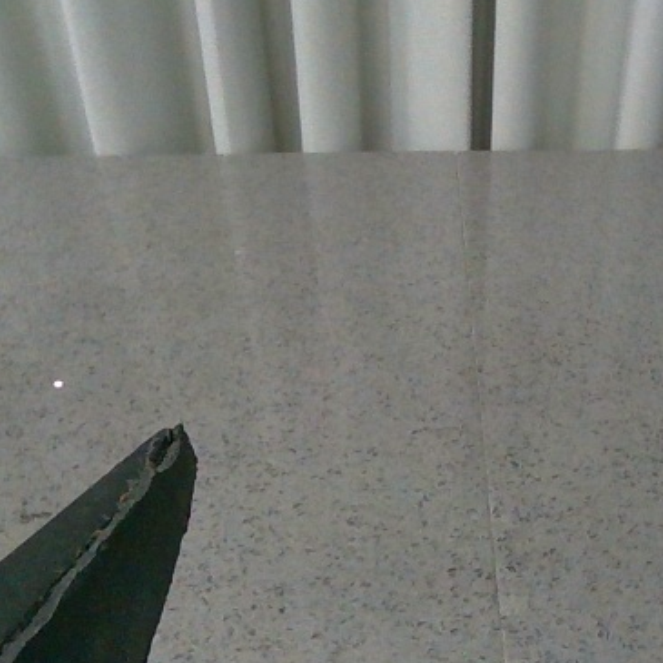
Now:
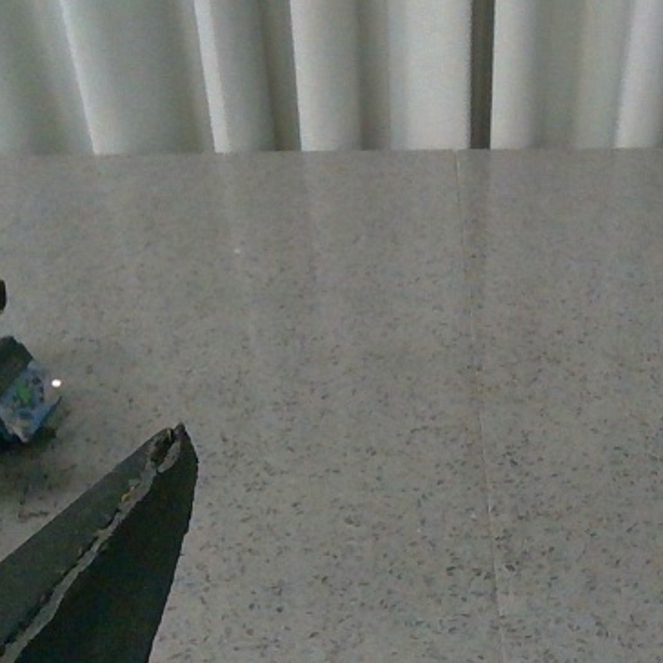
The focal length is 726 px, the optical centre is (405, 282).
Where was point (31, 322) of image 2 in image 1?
[33, 323]
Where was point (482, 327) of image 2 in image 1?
[483, 329]
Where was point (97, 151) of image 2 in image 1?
[98, 152]
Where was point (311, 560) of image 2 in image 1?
[313, 561]
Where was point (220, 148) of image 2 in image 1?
[221, 149]
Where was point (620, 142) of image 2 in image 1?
[620, 144]
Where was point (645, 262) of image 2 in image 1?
[646, 264]
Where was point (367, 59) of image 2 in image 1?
[368, 60]
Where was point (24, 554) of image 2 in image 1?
on the gripper
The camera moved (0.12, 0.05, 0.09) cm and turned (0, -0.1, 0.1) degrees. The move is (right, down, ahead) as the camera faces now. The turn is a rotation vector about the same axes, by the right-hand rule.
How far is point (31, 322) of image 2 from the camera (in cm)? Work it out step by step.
Match in image 1: (33, 323)
Lens distortion: small
With the camera's turn undone = (33, 323) rotated by (0, 0.1, -0.1) degrees = (35, 324)
Shift in x = 35 - 31 = 4 px, too small to triangulate
Depth by eye ~ 42.6 cm
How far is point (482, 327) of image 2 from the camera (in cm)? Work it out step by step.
Match in image 1: (483, 329)
Lens distortion: small
With the camera's turn undone = (483, 329) rotated by (0, 0.1, -0.1) degrees = (484, 329)
Shift in x = 484 - 482 = 2 px, too small to triangulate
Depth by eye ~ 41.3 cm
